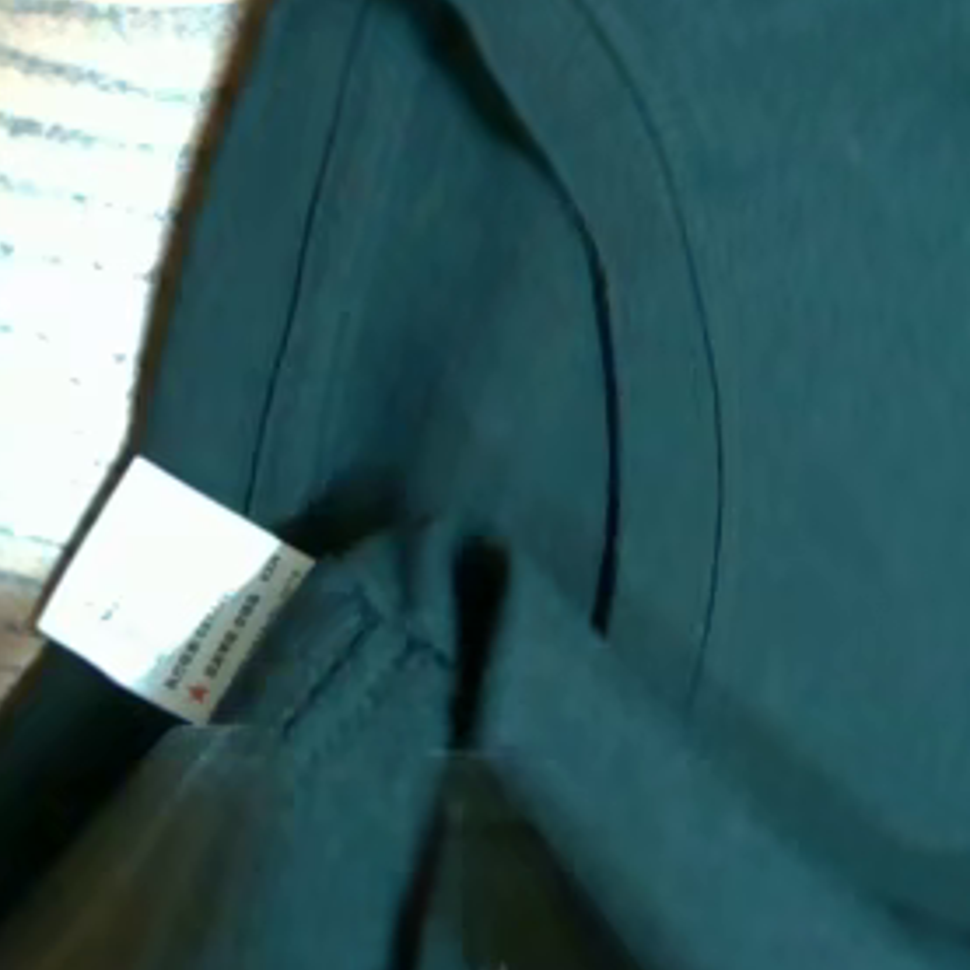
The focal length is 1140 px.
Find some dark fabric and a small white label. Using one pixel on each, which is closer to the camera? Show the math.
Dark fabric: pixel (828, 243), depth ≈ 19.5 cm
Small white label: pixel (176, 586), depth ≈ 15.1 cm
Comparison: 15.1 < 19.5
Closer: small white label
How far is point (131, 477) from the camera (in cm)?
15.1
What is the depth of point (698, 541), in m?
0.185
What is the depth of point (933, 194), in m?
0.205
